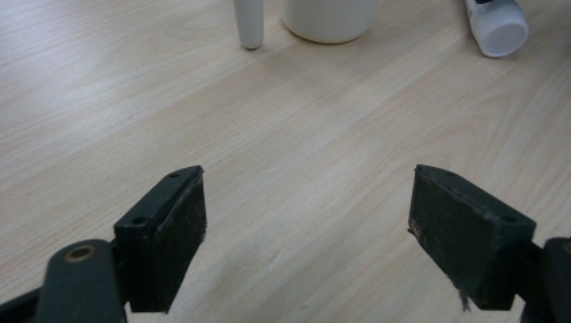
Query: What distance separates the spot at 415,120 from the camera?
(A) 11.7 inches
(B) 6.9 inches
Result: B
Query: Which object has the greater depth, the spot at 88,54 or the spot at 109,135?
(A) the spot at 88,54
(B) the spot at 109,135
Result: A
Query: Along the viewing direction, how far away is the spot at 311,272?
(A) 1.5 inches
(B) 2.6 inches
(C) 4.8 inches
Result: C
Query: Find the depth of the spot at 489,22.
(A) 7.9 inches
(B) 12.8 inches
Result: A
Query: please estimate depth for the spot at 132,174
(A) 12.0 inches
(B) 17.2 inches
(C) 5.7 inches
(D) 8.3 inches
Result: C
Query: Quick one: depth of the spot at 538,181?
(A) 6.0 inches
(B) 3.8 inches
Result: A
